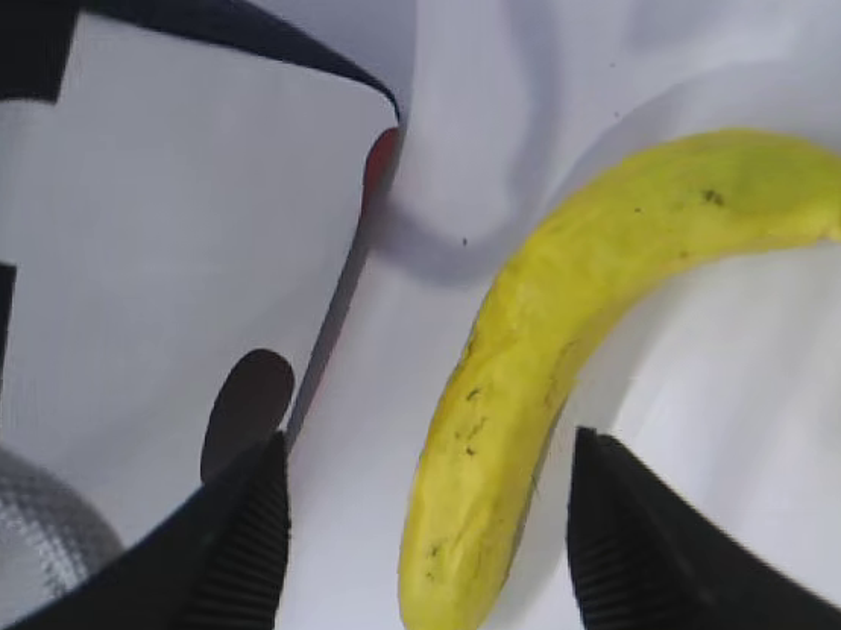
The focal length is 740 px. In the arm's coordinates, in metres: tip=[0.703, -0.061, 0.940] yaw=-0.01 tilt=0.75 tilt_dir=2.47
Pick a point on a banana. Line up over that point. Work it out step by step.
Banana: pixel (580, 340)
Where the gripper would land: (663, 412)
Offset right in the picture ~ -0.012 m
Offset up in the picture ~ 0.022 m
Picture right, in the arm's axes = (cos(yaw), sin(yaw)) = (cos(-0.01), sin(-0.01)) = (1.000, -0.010)
Picture up, in the arm's axes = (-sin(yaw), cos(yaw)) = (0.010, 1.000)
Move = offset right * picture right + offset up * picture up = -0.012 * (1.000, -0.010) + 0.022 * (0.010, 1.000) = (-0.012, 0.022) m
Goal = tip + move = (0.703, -0.061) + (-0.012, 0.022) = (0.691, -0.039) m
Length of the move = sqrt((-0.012)**2 + 0.022**2) = 0.025 m
Already lined up (within 0.02 m)? 0.025 >= 0.02, so no
